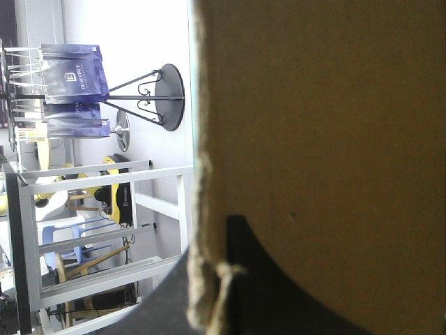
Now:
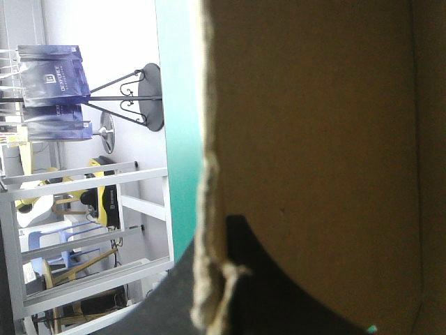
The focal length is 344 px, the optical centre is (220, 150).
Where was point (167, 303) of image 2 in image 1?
on the gripper
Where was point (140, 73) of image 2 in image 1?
[157, 73]
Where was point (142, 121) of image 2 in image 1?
[158, 120]
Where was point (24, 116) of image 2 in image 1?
[44, 112]
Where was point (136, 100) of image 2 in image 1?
[153, 100]
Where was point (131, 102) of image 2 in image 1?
[148, 102]
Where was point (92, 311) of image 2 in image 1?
[103, 306]
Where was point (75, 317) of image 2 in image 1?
[86, 312]
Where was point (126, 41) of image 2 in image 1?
[145, 42]
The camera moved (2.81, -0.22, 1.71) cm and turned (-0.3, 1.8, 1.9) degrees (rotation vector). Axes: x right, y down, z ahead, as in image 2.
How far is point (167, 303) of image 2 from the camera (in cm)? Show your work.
Match in image 1: it moves with the camera, so can't triangulate
Depth ≈ 7.0 cm
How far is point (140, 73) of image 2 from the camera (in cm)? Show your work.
Match in image 1: (157, 73)
Lens distortion: small
Without the rotation = (157, 73) rotated by (0.3, -1.8, -1.9) degrees = (143, 73)
Shift in x = 143 − 140 = 3 px, too small to triangulate
Depth ≈ 332.1 cm
